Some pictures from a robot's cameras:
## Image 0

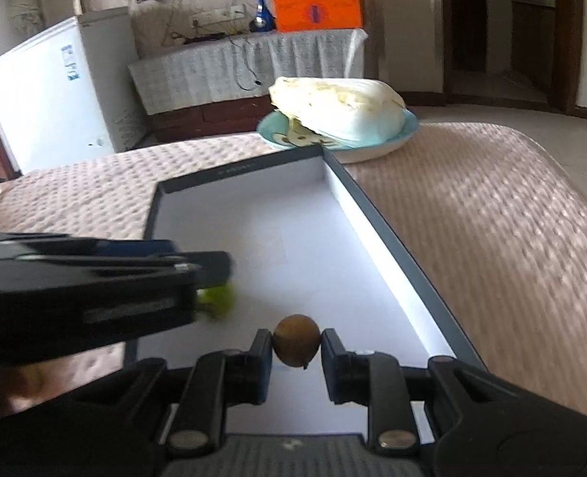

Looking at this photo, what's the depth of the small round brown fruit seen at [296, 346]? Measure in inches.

5.1 inches

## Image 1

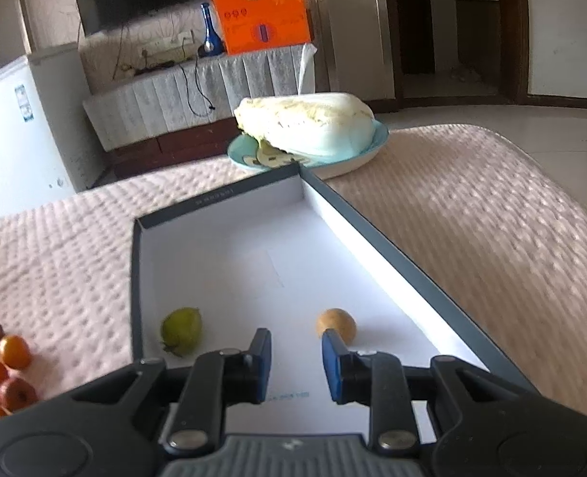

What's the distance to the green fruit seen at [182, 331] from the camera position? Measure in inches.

8.6 inches

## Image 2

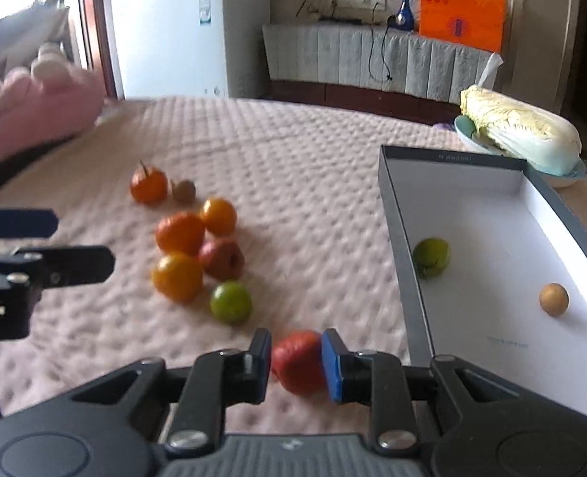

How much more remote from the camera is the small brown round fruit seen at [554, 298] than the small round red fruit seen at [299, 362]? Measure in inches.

1.2 inches

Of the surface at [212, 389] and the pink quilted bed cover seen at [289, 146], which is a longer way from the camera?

the pink quilted bed cover seen at [289, 146]

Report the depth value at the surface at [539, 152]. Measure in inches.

13.8 inches

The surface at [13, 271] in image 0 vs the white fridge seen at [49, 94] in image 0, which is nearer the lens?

the surface at [13, 271] in image 0

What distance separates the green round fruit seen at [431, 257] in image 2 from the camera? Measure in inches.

9.3 inches

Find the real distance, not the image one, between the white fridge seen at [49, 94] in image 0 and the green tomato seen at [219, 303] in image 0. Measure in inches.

77.2 inches

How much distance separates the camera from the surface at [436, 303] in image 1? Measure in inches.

7.5 inches

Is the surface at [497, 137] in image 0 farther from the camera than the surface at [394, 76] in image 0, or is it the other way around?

the surface at [394, 76] in image 0

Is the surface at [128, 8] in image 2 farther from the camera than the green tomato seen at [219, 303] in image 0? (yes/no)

yes

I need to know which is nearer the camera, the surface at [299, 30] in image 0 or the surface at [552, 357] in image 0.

the surface at [552, 357] in image 0

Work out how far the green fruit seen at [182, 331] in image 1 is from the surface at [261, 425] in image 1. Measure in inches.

3.2 inches

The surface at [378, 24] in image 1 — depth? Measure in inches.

68.7 inches

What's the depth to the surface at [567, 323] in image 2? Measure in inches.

8.0 inches

